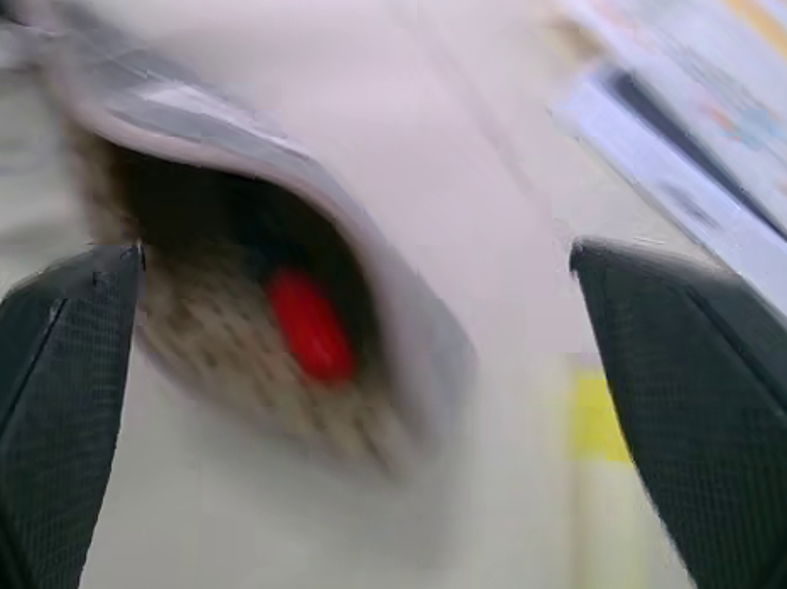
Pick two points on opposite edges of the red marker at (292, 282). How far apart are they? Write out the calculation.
Actual span ~ 1.5 cm
Edges: (265, 295), (308, 275)
Span in pixels = sqrt((308 - 265)**2 + (295 - 275)**2) = 47 px
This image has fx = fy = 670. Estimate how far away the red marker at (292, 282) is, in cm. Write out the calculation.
Distance = focal length * actual span / span in pixels = 670 * 1.5 / 47 = 21.4 cm
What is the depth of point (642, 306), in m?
0.084
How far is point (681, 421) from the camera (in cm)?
7.4
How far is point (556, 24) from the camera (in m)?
0.427
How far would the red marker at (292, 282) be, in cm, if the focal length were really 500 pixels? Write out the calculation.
Distance = focal length * actual span / span in pixels = 500 * 1.5 / 47 = 16.0 cm
